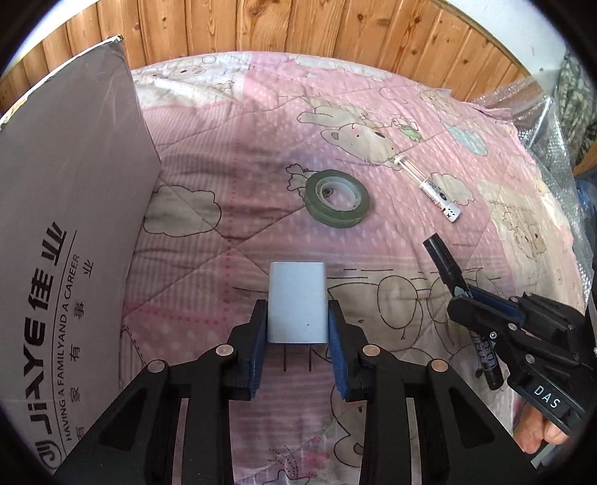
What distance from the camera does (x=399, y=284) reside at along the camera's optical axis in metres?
0.144

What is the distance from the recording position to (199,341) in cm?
11.2

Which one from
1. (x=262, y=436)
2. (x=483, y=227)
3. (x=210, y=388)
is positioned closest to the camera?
(x=210, y=388)

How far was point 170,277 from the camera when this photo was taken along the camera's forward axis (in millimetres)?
126

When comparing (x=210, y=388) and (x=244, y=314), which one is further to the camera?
(x=244, y=314)

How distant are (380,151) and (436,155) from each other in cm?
9.3

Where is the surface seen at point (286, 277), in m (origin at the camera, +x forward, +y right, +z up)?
(0.111, -0.004, -0.012)

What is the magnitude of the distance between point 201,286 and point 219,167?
0.311 ft

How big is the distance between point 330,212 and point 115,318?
156 mm

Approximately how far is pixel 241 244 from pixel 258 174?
6.1 cm

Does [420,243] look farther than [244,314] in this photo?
Yes

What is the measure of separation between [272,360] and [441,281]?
5.37 inches

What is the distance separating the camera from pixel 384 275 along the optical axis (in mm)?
146

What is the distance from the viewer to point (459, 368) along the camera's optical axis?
122 mm

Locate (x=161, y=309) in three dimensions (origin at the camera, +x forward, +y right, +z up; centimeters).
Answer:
(11.7, -7.9, -3.4)

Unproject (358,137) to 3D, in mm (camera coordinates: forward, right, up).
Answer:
(210, 65, 118)

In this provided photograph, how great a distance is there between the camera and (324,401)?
105 millimetres

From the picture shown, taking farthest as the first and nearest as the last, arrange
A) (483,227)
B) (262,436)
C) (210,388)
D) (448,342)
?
(483,227) → (448,342) → (262,436) → (210,388)

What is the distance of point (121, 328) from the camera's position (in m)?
0.106

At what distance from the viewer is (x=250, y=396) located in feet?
0.205

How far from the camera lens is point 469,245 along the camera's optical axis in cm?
17.5

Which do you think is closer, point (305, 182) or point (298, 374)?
point (298, 374)

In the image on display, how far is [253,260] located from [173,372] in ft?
0.274
